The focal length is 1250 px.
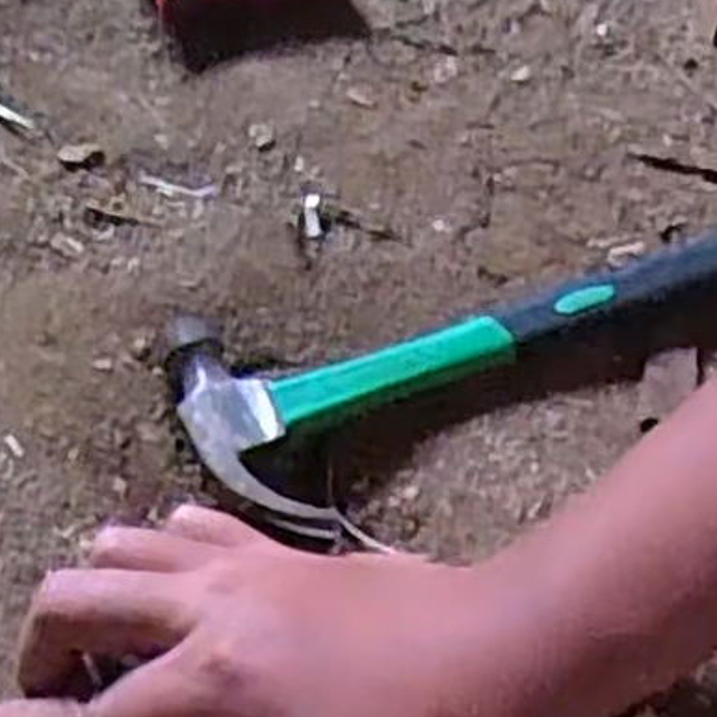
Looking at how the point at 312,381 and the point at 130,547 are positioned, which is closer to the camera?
the point at 130,547

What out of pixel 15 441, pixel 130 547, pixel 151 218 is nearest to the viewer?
pixel 130 547

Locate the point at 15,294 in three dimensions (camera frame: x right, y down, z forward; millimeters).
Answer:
(-134, -25, 485)

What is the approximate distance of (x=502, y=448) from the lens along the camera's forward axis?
1.521 ft

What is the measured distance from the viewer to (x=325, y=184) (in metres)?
0.511

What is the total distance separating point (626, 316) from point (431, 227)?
0.283ft

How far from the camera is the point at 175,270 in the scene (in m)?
0.493

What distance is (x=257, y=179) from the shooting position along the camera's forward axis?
1.683 feet

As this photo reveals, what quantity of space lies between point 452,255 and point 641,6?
179mm

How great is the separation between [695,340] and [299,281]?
0.153 m

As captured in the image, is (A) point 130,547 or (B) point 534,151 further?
(B) point 534,151

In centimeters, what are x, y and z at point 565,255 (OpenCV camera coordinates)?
(8.4, -4.2, 50.4)

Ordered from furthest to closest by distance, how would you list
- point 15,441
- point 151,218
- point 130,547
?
1. point 151,218
2. point 15,441
3. point 130,547

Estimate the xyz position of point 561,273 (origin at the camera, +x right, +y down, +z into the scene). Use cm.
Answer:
(8.1, -3.4, 50.0)

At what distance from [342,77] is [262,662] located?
0.277 metres

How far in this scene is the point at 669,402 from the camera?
0.472 meters

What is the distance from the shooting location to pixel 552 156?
1.742ft

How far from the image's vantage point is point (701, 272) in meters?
0.476

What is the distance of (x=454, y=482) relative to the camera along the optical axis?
18.02 inches

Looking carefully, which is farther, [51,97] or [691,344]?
[51,97]

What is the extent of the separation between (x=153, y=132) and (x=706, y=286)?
9.28 inches

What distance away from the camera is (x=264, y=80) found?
538mm
